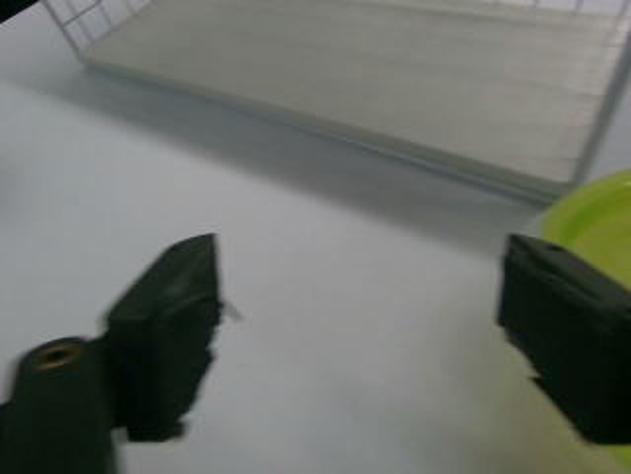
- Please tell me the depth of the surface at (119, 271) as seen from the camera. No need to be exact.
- 233 millimetres or so.
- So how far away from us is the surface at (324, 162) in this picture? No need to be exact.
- I'd say 251 millimetres.
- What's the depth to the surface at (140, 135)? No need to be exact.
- The surface at (140, 135) sits about 304 millimetres away.
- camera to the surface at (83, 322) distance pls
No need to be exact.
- I'd say 218 millimetres.
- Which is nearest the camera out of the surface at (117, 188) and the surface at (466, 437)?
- The surface at (466, 437) is nearer the lens.
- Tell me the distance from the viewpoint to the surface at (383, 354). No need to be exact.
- About 177 millimetres.
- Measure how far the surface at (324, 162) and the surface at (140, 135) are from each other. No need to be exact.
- roughly 141 millimetres
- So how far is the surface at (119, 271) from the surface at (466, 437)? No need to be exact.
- Best guess: 187 millimetres.
